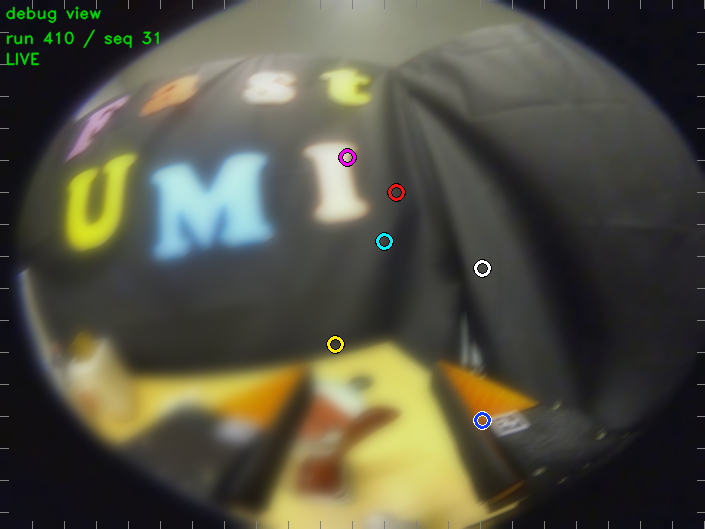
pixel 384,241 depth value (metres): 0.71
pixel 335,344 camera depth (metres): 0.67
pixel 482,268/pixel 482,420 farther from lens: pixel 482,268
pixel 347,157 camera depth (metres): 0.70
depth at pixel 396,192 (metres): 0.74
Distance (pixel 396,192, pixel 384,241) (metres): 0.20
